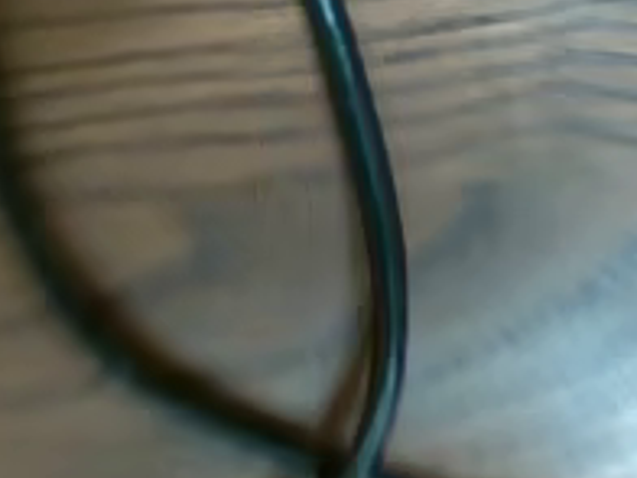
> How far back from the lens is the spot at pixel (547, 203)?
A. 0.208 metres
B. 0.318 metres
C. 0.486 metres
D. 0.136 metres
D.
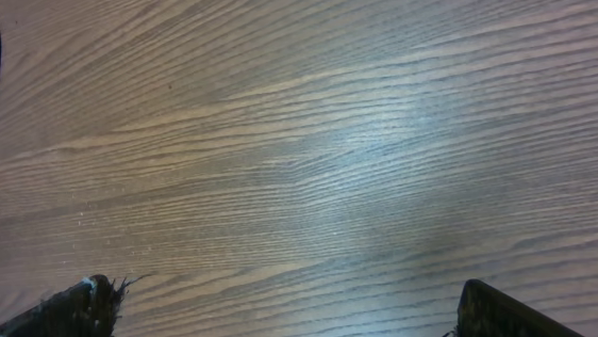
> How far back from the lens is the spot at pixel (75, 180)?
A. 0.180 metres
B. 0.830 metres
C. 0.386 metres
C.
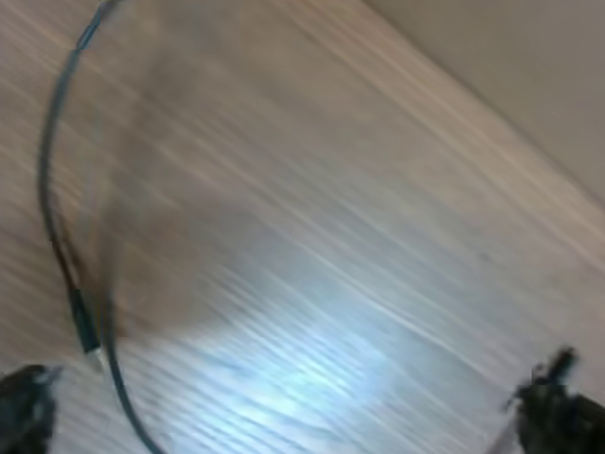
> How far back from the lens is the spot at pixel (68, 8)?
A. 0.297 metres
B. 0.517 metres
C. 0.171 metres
A.
